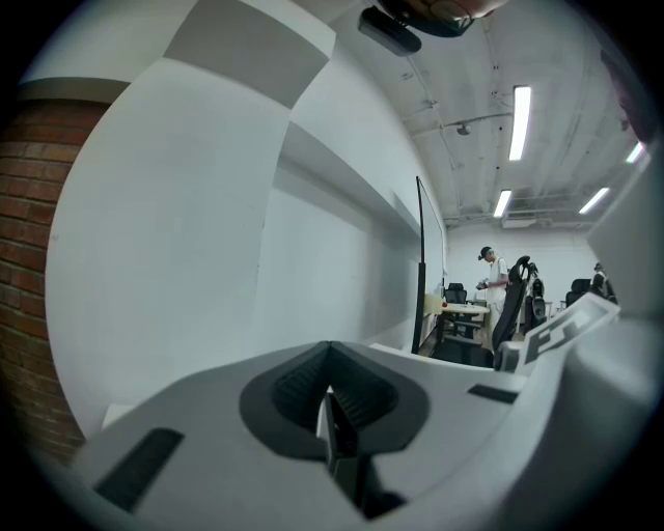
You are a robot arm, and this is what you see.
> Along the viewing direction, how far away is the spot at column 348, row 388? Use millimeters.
81
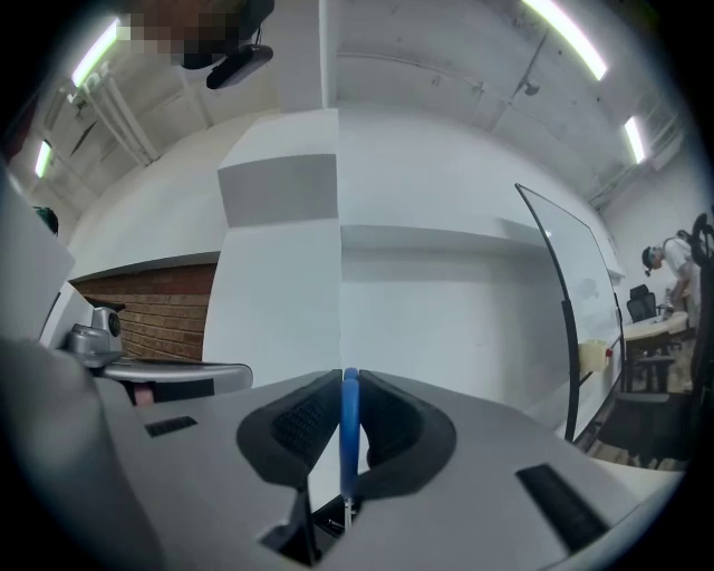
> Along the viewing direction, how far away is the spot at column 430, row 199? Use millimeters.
613
